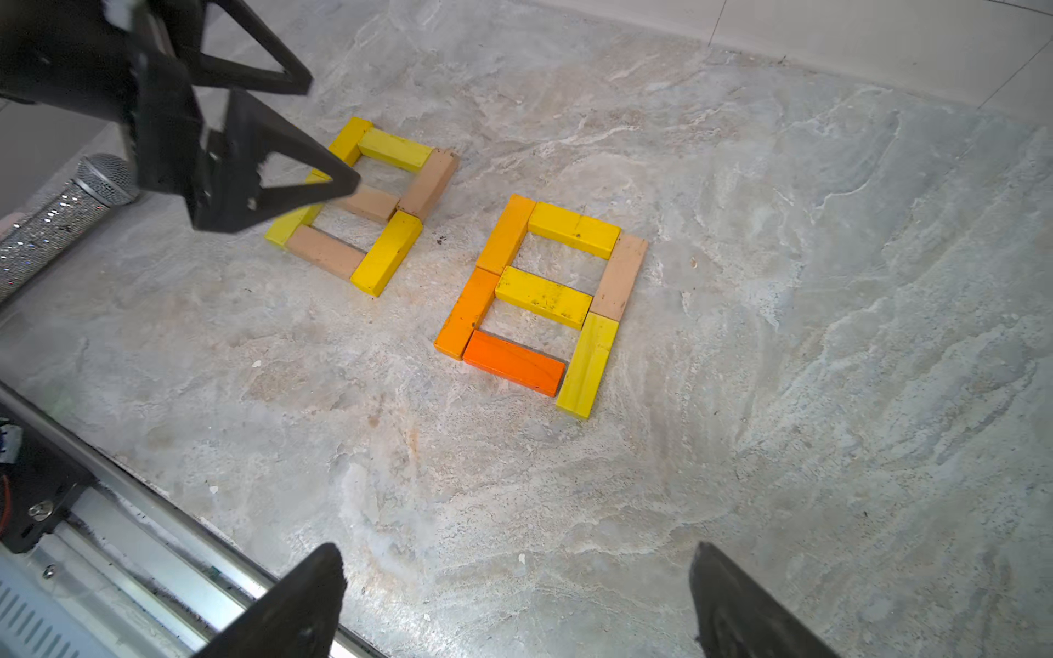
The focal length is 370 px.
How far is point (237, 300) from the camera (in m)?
0.389
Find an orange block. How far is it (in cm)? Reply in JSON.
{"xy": [495, 355], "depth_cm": 33.5}
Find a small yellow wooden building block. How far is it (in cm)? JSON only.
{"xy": [381, 261], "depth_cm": 37.5}
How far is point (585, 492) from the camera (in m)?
0.304
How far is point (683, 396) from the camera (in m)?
0.325
